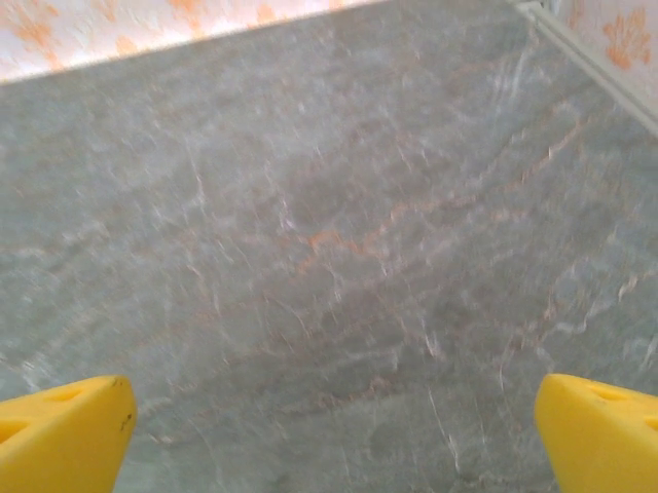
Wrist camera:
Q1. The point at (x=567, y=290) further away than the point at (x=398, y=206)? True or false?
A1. false

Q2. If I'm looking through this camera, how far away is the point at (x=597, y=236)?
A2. Somewhere near 19.8 cm.

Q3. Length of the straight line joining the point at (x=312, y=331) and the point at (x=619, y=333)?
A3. It's about 13.3 cm.

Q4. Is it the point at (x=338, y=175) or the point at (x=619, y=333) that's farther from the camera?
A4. the point at (x=338, y=175)

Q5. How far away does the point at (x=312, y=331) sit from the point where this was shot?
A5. Maybe 18.7 cm.

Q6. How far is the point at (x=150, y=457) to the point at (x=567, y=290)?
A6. It comes to 19.5 cm.

